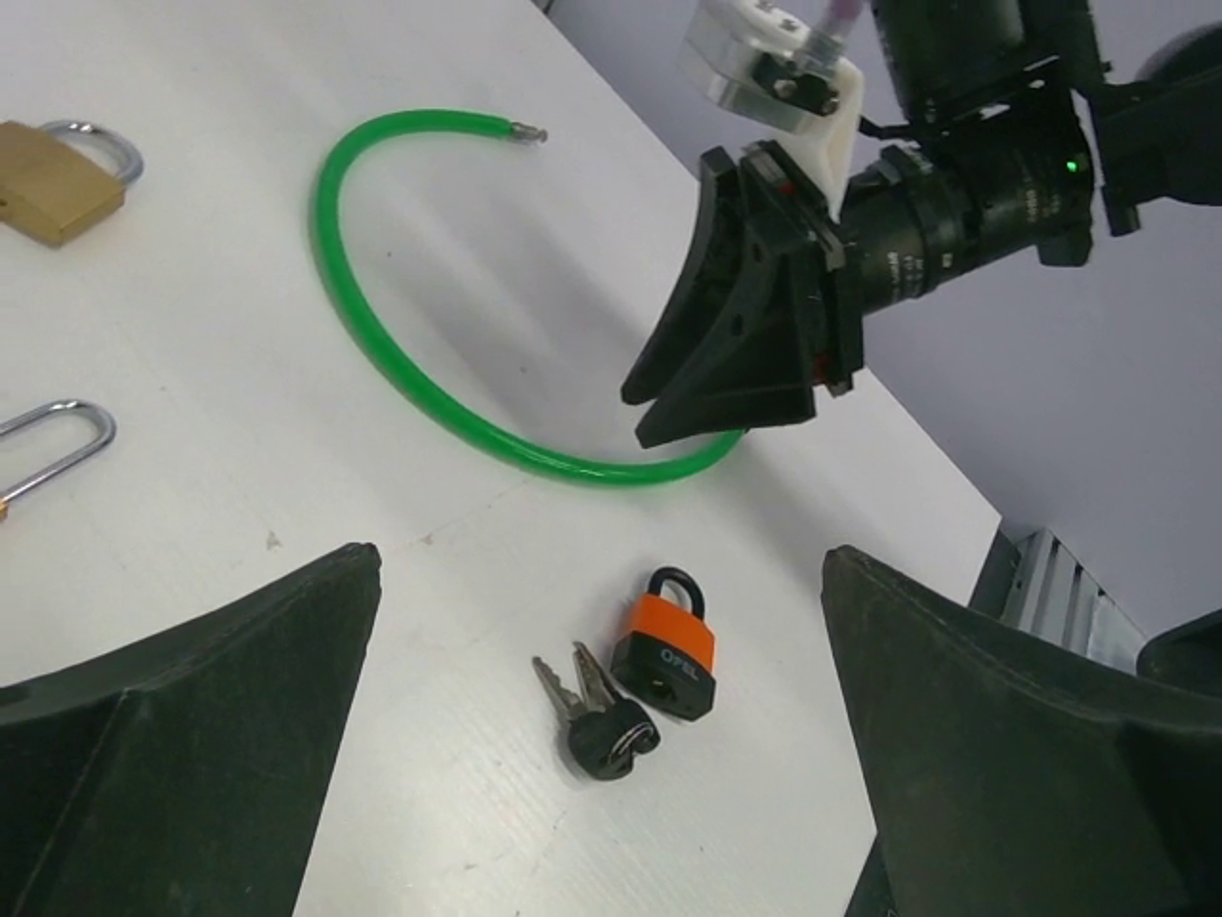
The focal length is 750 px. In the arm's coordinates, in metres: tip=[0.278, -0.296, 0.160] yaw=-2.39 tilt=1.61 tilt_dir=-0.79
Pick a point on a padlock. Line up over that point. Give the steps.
Padlock: pixel (663, 650)
Going straight down, the gripper lands at: (351, 785)
Error right in the image ≈ 0.110 m
Error up in the image ≈ 0.070 m
Image right, in the arm's axes = (cos(yaw), sin(yaw)) = (cos(-2.39), sin(-2.39)) = (-0.731, -0.683)
Image up, in the arm's axes = (-sin(yaw), cos(yaw)) = (0.683, -0.731)
Move = error right × image right + error up × image up = 0.110 × (-0.731, -0.683) + 0.070 × (0.683, -0.731) = (-0.033, -0.126) m
Goal = tip + move = (0.278, -0.296) + (-0.033, -0.126) = (0.245, -0.422) m
Distance to move = √((-0.033)² + (-0.126)²) = 0.130 m
Lined up before the move (within 0.02 m)? 0.130 ≥ 0.02, so no
